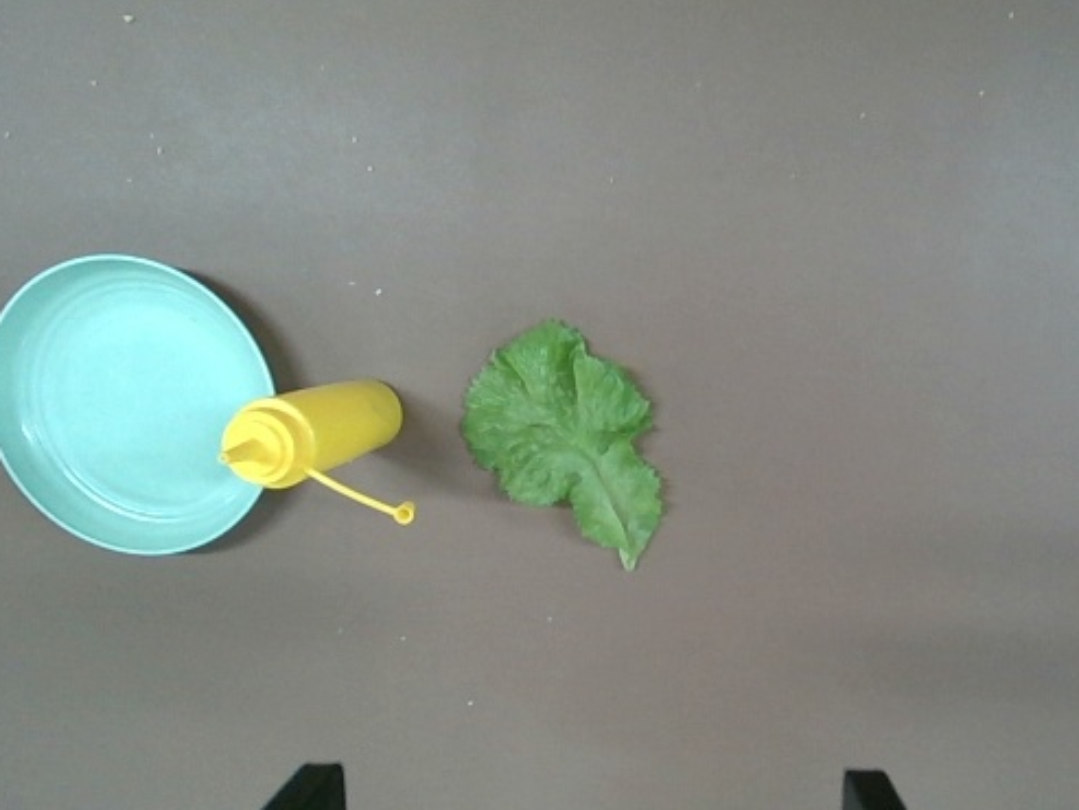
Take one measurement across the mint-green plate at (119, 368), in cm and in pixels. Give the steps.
Physical span ≈ 19.7 cm
Edges: (106, 545), (143, 258)
Span in the image = sqrt((143 - 106)^2 + (545 - 258)^2) = 289 px
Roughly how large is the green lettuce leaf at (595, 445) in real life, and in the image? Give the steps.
Physical span ≈ 13.8 cm
Edges: (479, 374), (659, 484)
Span in the image = sqrt((659 - 479)^2 + (484 - 374)^2) = 211 px
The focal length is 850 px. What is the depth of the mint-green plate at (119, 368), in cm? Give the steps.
Distance = focal length * physical span / span in the image = 850 * 19.7 / 289 = 57.9 cm
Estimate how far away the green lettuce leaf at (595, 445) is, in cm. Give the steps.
Distance = focal length * physical span / span in the image = 850 * 13.8 / 211 = 55.6 cm
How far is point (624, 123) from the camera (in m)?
0.526
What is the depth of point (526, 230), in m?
0.543
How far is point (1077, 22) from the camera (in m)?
0.503
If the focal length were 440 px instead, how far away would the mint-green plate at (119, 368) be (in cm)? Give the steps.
Distance = focal length * physical span / span in the image = 440 * 19.7 / 289 = 30.0 cm
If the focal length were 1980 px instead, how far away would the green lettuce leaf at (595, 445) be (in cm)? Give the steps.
Distance = focal length * physical span / span in the image = 1980 * 13.8 / 211 = 129.5 cm
